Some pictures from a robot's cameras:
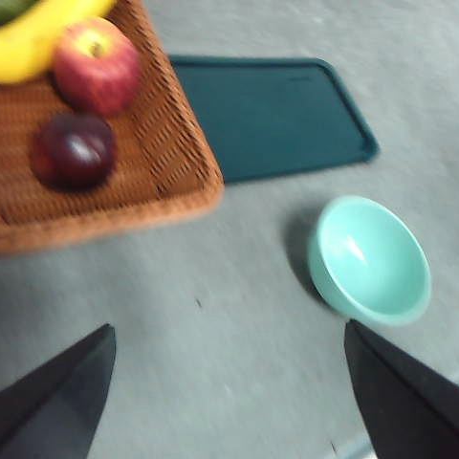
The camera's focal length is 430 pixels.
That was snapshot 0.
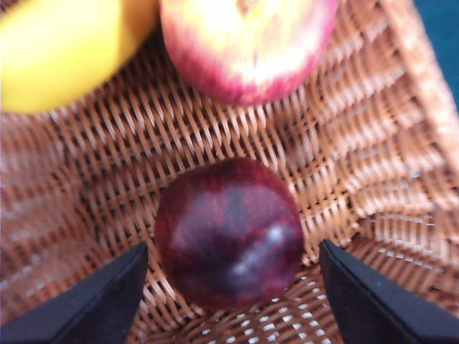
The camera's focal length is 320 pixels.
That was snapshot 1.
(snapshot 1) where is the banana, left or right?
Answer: left
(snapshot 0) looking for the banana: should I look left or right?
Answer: left
